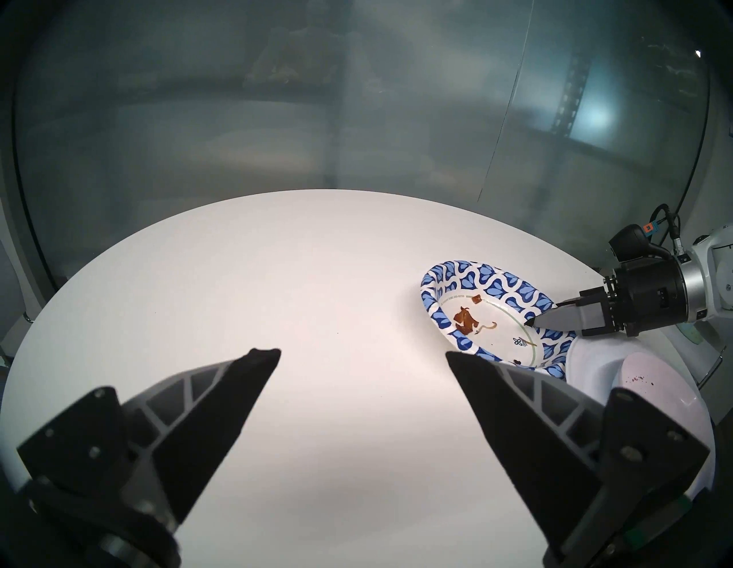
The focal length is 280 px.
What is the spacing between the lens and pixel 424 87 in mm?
631

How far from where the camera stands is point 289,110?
611 mm

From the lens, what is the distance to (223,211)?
491mm

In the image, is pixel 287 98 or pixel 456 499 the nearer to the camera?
pixel 456 499

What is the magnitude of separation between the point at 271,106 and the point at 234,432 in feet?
2.321

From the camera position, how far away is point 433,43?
0.567 metres

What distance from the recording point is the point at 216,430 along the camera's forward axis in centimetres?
7.4

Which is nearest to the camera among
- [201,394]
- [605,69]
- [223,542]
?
[201,394]

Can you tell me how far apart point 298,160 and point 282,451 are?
66.8 centimetres

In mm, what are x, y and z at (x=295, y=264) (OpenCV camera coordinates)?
(-98, -25, 387)

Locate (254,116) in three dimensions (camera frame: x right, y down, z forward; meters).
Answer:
(-0.257, -0.384, 0.601)

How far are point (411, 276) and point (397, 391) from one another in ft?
0.627

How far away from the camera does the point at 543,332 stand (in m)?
0.318

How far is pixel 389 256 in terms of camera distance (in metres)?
0.439

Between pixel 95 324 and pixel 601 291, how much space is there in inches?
21.74

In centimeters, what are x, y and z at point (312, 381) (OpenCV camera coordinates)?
(-4.7, 8.9, 24.5)

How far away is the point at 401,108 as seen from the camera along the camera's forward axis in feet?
2.143

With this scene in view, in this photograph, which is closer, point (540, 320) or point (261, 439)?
point (261, 439)

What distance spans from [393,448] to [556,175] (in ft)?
3.324

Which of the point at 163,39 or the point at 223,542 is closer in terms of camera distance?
the point at 223,542

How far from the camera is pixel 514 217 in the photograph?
0.927m

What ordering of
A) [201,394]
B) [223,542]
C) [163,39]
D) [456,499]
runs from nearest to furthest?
[201,394] < [223,542] < [456,499] < [163,39]

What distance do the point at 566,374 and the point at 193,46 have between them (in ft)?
2.758
